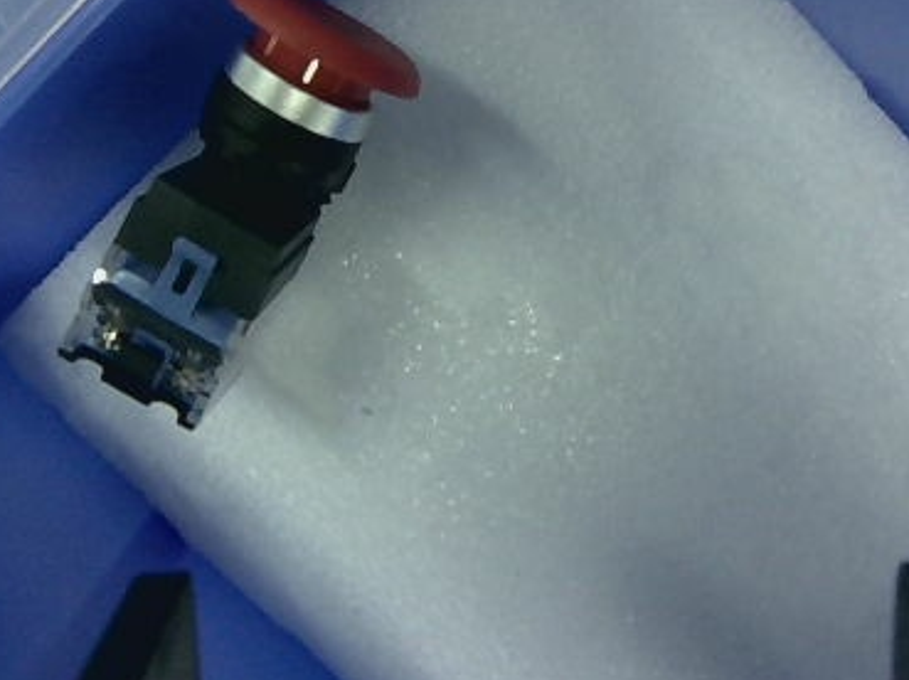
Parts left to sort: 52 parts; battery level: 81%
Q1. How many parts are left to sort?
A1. 52 parts

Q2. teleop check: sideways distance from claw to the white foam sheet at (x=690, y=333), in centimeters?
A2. Right 3.7 centimetres.

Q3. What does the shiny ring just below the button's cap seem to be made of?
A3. metal

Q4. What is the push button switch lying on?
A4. a white foam sheet

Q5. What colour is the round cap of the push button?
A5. red

